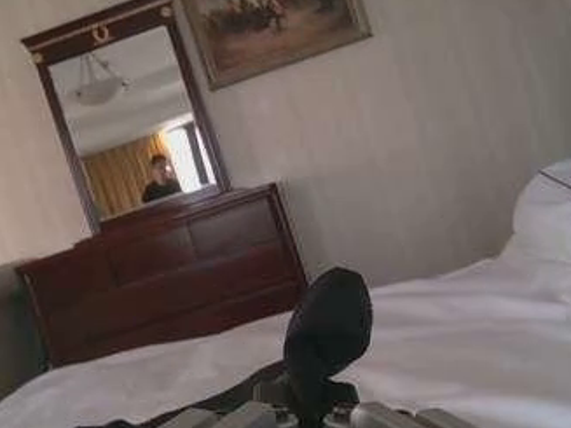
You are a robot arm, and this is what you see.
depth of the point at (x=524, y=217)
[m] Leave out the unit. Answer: 1.20
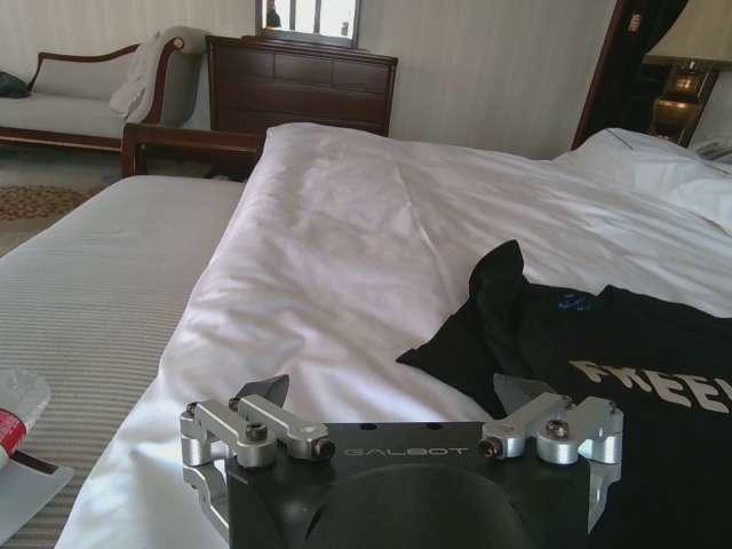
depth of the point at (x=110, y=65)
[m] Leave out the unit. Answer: 3.00
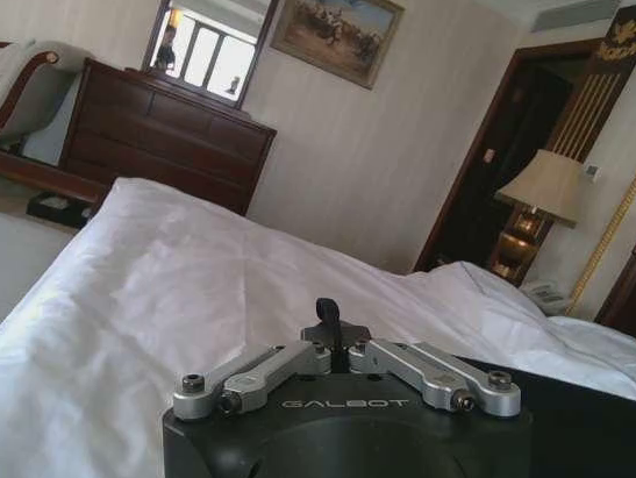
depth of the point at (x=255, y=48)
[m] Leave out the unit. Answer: 3.09
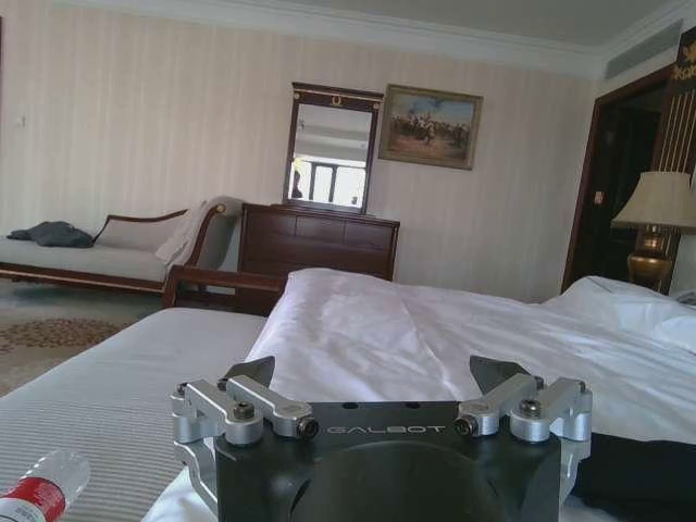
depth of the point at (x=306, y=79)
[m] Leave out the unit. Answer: 3.51
